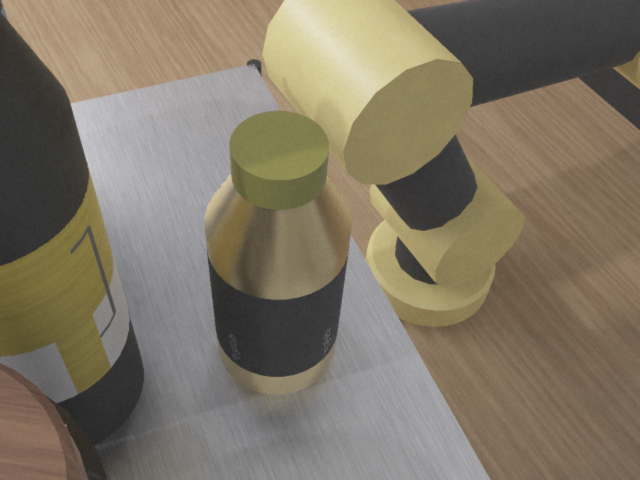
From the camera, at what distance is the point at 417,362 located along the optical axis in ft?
0.998

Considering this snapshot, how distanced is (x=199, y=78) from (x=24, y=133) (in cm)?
25.2

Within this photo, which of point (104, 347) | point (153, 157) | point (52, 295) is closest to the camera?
point (52, 295)

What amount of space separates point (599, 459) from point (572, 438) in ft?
0.084

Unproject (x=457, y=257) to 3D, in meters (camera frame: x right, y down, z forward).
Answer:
(0.112, 0.014, 0.588)

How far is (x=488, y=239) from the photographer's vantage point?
594 mm

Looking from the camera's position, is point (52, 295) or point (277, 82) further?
point (277, 82)

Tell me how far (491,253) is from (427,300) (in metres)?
0.070

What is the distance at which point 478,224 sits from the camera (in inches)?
22.23

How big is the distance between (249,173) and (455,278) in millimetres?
432

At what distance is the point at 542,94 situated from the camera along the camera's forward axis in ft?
2.902

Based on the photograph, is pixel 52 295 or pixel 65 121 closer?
pixel 65 121

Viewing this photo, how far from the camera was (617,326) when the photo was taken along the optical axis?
2.222 feet

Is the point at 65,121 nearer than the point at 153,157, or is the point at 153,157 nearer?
the point at 65,121

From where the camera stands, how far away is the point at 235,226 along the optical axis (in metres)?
0.227

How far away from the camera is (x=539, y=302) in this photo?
2.263ft

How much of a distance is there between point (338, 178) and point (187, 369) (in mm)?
501

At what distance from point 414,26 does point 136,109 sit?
0.165 m

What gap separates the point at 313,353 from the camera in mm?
275

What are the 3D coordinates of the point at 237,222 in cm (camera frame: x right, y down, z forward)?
(-2.6, -0.5, 22.6)

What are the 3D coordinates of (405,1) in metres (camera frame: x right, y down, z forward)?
(0.117, -0.328, 0.994)

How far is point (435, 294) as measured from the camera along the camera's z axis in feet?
2.120

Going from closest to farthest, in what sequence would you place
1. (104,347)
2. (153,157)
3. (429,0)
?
(104,347), (153,157), (429,0)
